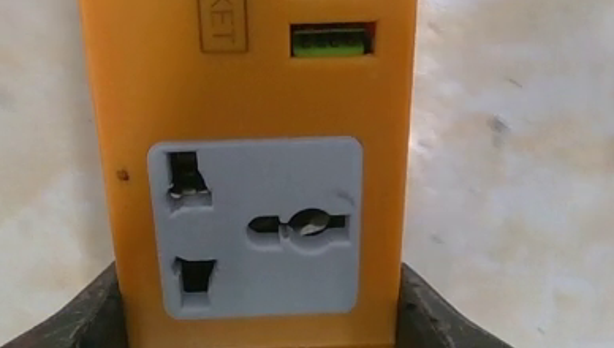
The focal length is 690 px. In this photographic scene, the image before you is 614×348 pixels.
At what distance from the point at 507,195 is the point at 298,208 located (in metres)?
0.06

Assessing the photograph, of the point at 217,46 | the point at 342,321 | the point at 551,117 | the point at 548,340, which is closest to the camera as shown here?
the point at 217,46

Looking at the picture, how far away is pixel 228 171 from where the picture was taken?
0.354ft

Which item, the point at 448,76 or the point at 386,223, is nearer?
the point at 386,223

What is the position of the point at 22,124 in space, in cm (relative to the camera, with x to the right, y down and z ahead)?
(-5.7, -1.0, 13.4)

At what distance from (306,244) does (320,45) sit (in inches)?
1.32

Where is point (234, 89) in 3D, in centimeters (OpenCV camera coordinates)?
(-1.1, -1.3, 10.2)

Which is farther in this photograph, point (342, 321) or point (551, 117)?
point (551, 117)

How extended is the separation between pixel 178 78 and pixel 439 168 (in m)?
0.07

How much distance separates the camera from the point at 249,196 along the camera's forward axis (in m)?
0.11

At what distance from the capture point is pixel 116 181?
0.11 m

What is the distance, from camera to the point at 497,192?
0.15 metres

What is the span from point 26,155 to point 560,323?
0.13 meters

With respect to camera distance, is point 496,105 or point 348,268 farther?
point 496,105

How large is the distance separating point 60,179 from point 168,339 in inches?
1.70

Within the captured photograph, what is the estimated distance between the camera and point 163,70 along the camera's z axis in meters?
0.10

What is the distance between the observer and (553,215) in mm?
153

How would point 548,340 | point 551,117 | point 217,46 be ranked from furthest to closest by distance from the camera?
point 548,340, point 551,117, point 217,46

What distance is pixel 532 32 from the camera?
13.5 cm

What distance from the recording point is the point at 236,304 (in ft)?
0.39

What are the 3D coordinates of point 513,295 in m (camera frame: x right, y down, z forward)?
(0.048, 0.028, 0.162)

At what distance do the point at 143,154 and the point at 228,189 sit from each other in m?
0.01

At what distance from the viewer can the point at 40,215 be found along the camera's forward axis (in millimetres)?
143
